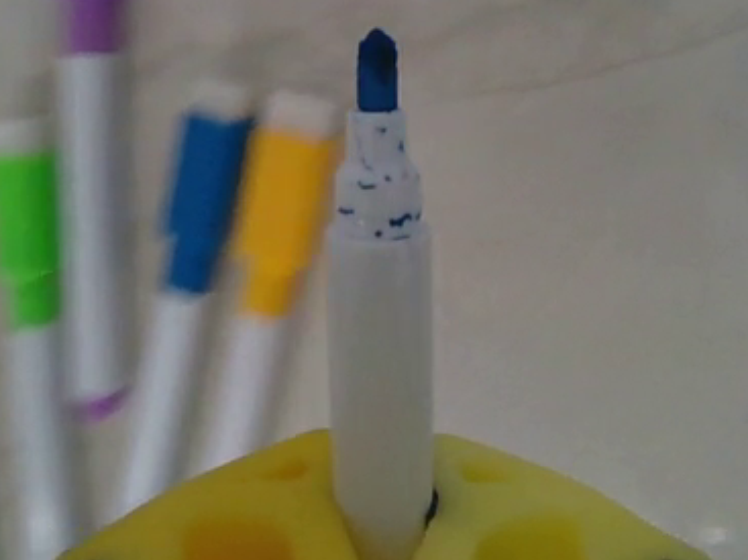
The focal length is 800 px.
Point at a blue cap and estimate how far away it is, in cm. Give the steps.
Pixel: (210, 151)
Edge pixels: (171, 195), (233, 208)
Size in the image = √((233 - 171)² + (208 - 195)²) = 63 px
Real size ≈ 1.1 cm
Depth = focal length · real size / size in the image = 800 · 1.1 / 63 = 14.0 cm
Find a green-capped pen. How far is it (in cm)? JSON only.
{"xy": [17, 153], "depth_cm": 15.0}
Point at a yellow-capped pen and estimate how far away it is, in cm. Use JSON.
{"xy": [292, 141], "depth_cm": 13.7}
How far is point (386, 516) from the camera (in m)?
0.069
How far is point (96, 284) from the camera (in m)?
0.155
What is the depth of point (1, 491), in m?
0.179
